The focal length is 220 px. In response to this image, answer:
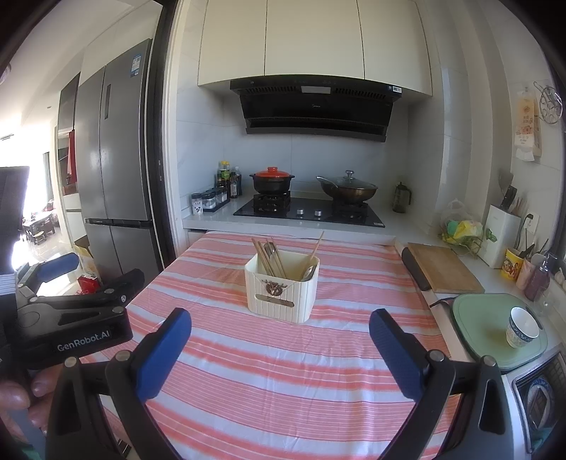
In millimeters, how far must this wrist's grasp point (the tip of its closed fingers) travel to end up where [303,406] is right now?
304

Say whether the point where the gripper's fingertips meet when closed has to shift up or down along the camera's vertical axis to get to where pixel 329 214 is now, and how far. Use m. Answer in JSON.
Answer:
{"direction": "up", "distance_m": 0.187}

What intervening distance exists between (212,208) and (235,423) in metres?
1.032

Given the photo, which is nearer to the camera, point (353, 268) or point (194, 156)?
point (353, 268)

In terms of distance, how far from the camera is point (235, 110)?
4.185 ft

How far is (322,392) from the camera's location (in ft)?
1.078

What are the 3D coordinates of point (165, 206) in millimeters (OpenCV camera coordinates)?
(-546, -182, 927)

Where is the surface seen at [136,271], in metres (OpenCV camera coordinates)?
(-0.112, 0.021, 0.143)

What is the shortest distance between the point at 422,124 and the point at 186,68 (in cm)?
130.3

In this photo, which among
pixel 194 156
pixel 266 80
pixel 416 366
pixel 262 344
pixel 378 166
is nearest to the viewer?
pixel 416 366

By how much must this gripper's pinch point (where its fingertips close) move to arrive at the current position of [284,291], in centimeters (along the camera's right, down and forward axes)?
(1.1, 6.5, 33.8)

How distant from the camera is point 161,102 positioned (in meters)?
0.715

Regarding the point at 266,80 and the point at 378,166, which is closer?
the point at 266,80

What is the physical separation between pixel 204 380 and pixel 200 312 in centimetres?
20.3

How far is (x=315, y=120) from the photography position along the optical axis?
1120 mm

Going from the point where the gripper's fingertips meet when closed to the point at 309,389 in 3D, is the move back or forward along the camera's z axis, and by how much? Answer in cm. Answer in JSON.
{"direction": "forward", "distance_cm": 20.8}

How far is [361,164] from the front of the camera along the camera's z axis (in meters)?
1.284

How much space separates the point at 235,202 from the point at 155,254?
57.1cm

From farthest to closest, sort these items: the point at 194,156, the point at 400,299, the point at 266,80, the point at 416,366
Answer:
the point at 194,156
the point at 266,80
the point at 400,299
the point at 416,366

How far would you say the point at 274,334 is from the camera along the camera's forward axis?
18.28 inches

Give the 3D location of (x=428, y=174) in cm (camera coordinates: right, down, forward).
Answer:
(78.3, -37.0, 90.4)

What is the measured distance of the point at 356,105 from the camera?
3.229ft

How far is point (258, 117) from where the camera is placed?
3.763 feet

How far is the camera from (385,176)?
127.5cm

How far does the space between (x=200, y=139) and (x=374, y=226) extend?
103.7 centimetres

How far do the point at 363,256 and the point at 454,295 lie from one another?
1.322ft

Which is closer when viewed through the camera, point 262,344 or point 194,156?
point 262,344
